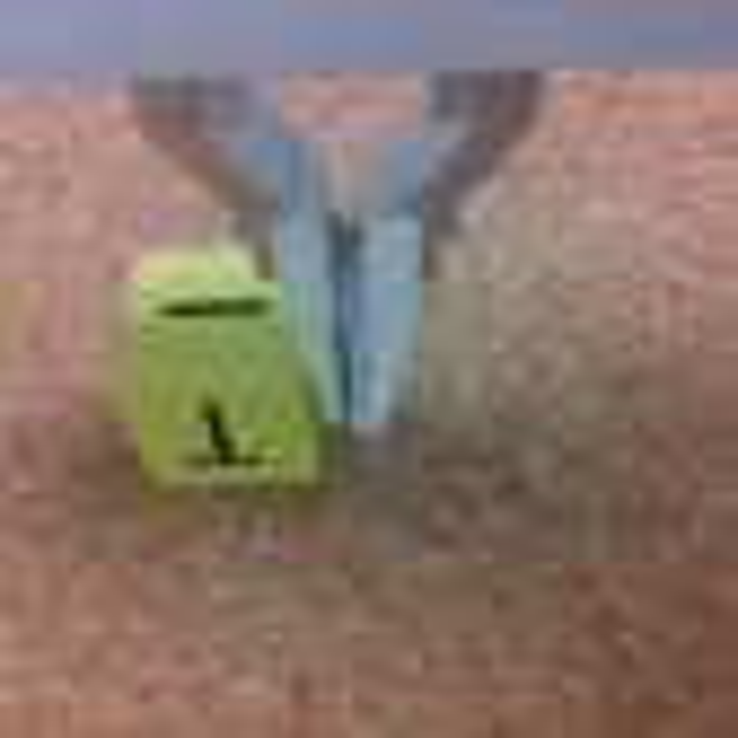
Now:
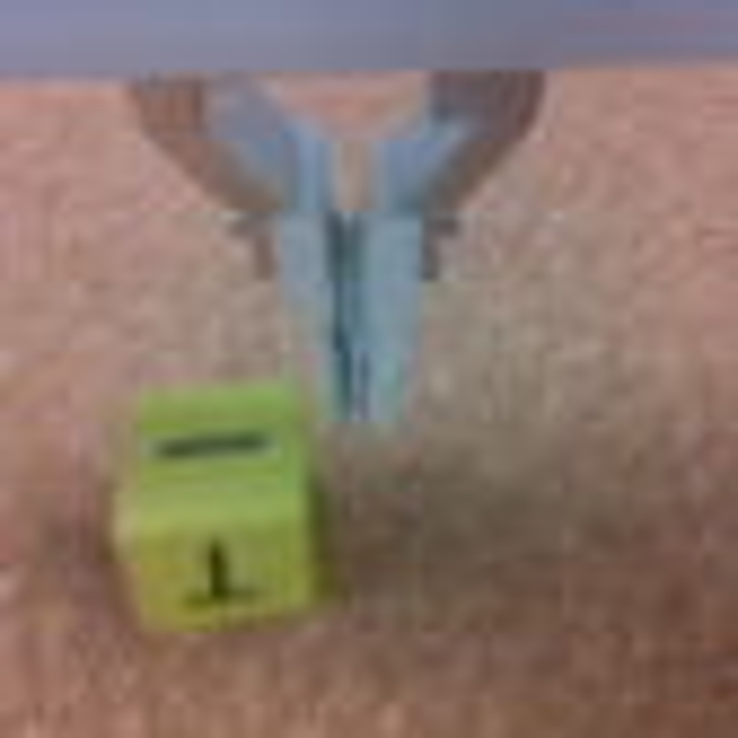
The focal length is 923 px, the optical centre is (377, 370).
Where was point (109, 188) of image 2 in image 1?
out of view
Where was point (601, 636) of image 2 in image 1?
[214, 534]
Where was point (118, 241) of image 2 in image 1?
out of view
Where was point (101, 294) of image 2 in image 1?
out of view
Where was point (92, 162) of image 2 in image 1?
out of view
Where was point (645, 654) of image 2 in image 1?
[249, 555]
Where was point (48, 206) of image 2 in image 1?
out of view
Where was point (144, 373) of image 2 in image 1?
out of view
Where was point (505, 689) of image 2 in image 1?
[96, 572]
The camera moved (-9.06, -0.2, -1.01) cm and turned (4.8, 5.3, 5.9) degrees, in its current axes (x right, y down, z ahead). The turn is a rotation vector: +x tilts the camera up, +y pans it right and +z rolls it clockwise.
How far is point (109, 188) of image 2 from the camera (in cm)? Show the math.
In image 1: out of view, so can't triangulate
Estimated depth ≈ 28.8 cm
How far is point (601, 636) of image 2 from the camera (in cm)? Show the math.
In image 1: (214, 534)
Lens distortion: small
Corrected for the turn = (214, 534) rotated by (-4.8, -5.3, -5.9) degrees = (143, 641)
Disparity in x = 143 − 601 = -458 px
Pixels from centre = 143 − 377 = -234 px
Depth = (focal length × move right − pixels from centre × move ahead) ÷ disparity = (923 × (-9.06) − (-234) × (-1.01)) ÷ (-458) = (-8362.38 − 236.34) ÷ (-458) = -8598.72 ÷ (-458) = 18.8 cm
